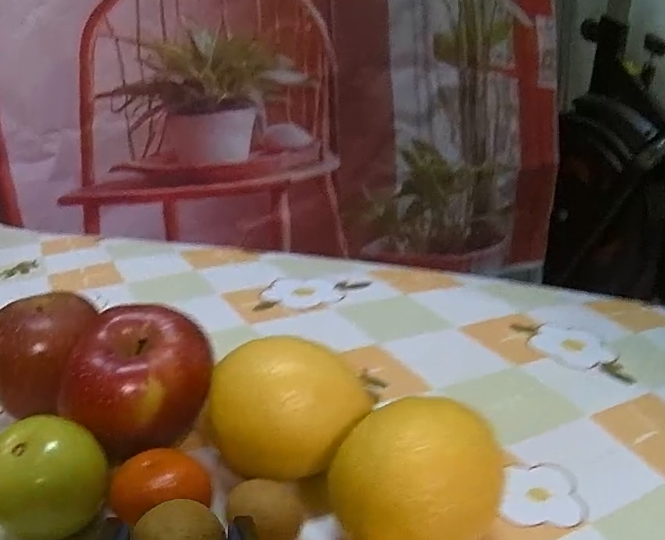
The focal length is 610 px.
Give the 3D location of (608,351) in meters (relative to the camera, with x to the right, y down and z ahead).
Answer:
(0.165, 0.039, 0.333)

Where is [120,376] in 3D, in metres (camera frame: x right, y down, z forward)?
(-0.077, 0.038, 0.211)

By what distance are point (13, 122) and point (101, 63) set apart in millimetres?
153

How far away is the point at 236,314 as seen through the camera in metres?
0.376

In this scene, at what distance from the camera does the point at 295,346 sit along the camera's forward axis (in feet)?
0.729

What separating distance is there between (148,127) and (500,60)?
2.161ft

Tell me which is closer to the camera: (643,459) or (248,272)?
(643,459)

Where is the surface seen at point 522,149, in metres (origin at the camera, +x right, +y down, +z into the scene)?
(0.384, -0.246, 1.165)

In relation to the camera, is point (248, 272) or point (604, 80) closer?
point (248, 272)

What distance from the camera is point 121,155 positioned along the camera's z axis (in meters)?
0.871

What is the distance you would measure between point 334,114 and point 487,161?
33.1 centimetres

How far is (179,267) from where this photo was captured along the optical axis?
17.96 inches

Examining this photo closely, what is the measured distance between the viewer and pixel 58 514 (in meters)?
0.174

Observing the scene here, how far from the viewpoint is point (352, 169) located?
104.0 cm

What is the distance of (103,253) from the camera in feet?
1.623

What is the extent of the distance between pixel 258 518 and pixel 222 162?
811 millimetres

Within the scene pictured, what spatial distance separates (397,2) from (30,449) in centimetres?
97.8

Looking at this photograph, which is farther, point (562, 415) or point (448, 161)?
point (448, 161)

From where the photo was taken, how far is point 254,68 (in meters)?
0.915

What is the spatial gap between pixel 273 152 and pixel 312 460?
80.9 cm

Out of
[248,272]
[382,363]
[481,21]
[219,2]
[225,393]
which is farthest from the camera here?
[481,21]

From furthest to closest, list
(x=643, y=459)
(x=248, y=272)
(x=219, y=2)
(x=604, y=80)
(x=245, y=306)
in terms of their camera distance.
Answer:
(x=604, y=80) > (x=219, y=2) > (x=248, y=272) > (x=245, y=306) > (x=643, y=459)

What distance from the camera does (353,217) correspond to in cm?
107.0
